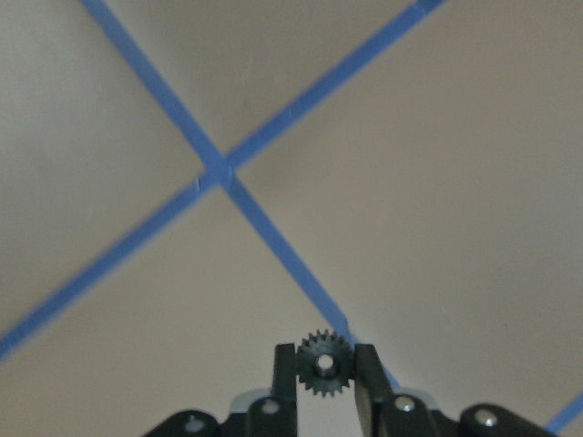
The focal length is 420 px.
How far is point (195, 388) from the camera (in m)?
0.235
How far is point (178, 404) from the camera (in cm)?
23.5
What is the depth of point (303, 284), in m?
0.237
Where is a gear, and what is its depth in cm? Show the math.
Position in the image: (321, 368)
Endpoints: (325, 331), (325, 395)
Apparent span = 395 − 331 = 64 px
Physical span ≈ 2.1 cm
Distance from the camera = focal length × physical span ÷ apparent span = 420 × 2.1 ÷ 64 = 13.8 cm
